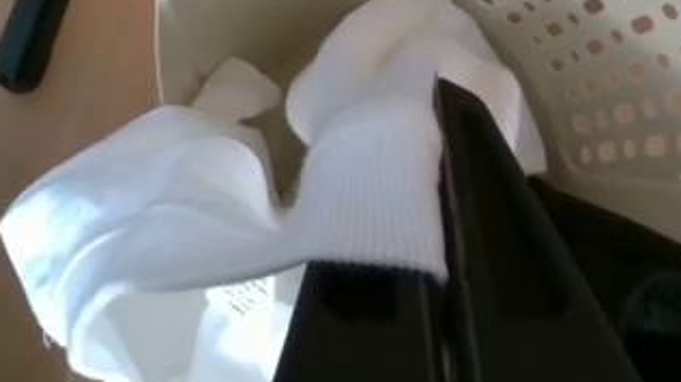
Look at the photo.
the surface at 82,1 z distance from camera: 0.679 metres
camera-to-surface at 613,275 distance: 0.407 metres
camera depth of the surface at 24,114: 0.674 metres
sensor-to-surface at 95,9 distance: 0.680 metres
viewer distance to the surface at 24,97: 0.673 metres
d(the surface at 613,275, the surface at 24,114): 0.550 metres
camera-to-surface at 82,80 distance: 0.681 metres
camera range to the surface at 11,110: 0.672 metres
